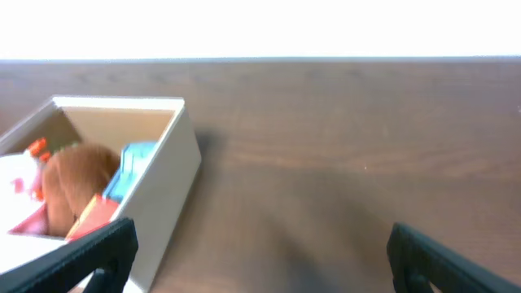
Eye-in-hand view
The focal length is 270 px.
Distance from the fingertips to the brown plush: 25.0 cm.
